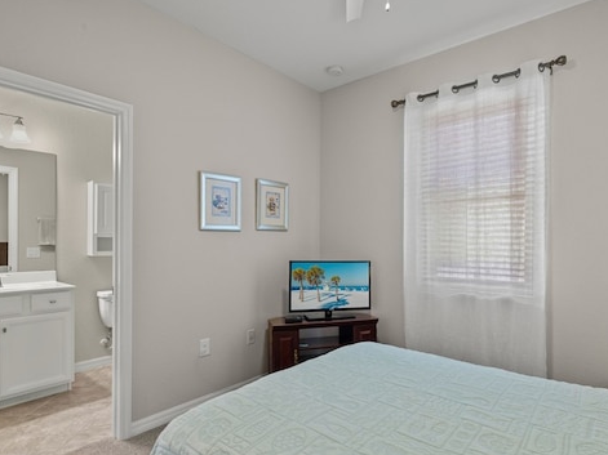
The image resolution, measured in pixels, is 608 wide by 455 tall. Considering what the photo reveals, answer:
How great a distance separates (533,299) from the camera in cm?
223

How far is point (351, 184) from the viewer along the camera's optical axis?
3.39 meters

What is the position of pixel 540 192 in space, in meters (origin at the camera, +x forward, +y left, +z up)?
(2.24, -1.53, 0.22)

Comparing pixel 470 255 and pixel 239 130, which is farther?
pixel 239 130

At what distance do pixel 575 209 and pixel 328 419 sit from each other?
2.03 m

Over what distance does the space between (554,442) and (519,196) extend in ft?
5.67

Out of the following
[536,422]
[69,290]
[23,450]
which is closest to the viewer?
[536,422]

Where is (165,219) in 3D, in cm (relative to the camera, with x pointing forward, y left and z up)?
(259, 92, 5)

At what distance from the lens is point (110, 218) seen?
4053 millimetres

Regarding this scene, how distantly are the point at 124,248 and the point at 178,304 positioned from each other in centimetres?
55

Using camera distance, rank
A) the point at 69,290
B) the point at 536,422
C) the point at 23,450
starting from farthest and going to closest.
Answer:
the point at 69,290 → the point at 23,450 → the point at 536,422

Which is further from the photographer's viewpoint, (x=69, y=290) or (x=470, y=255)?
(x=69, y=290)

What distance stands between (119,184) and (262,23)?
1457 mm

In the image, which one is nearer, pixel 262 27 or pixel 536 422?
pixel 536 422

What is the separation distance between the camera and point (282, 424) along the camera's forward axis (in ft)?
3.87

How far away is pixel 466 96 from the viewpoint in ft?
8.63

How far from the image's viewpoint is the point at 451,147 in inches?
106

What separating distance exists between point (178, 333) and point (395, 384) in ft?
5.54

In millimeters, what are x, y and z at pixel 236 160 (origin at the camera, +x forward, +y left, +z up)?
(3010, 517, 527)

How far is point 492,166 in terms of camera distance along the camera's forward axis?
8.08 ft

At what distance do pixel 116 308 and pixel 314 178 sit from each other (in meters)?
2.06

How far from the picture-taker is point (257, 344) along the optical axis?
313 cm

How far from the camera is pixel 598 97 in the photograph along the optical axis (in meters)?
2.10
